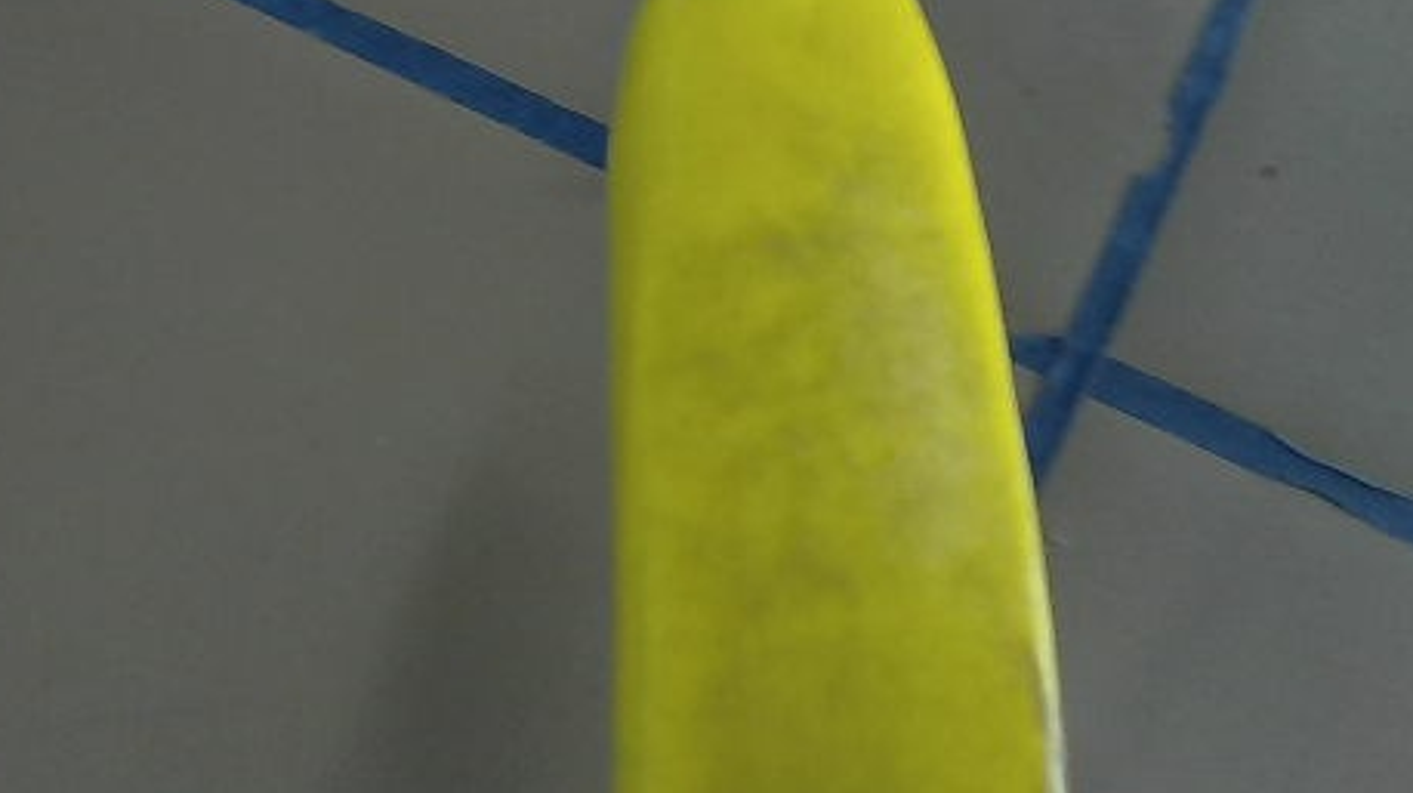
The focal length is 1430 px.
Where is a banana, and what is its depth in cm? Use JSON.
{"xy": [837, 695], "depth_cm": 14.0}
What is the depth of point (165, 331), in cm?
34.9
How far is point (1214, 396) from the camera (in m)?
0.316
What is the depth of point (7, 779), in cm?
34.8
